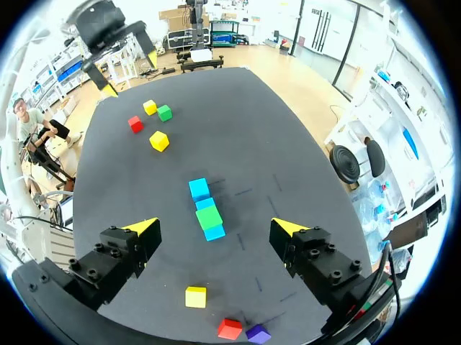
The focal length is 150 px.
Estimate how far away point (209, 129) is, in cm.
36.8
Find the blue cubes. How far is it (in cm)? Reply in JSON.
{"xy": [199, 188], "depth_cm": 25.8}
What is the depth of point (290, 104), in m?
1.679
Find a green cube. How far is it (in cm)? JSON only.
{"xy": [209, 216], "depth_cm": 20.5}
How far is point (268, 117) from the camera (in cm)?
39.9
